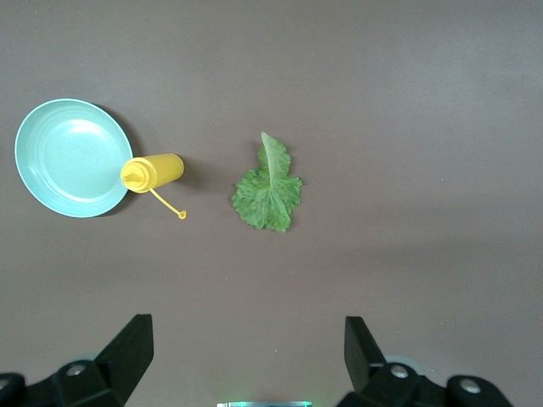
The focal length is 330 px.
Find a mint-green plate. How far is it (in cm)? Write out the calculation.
Pixel: (72, 157)
Endpoints: (63, 214), (81, 100)
Size in pixels = sqrt((81 - 63)^2 + (214 - 100)^2) = 115 px
True size: about 20.0 cm
Depth = focal length * true size / size in pixels = 330 * 20.0 / 115 = 57.4 cm
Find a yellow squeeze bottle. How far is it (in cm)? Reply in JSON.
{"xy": [157, 171], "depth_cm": 44.8}
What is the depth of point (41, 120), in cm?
54.7
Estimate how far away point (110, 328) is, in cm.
64.0
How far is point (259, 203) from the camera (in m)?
0.573
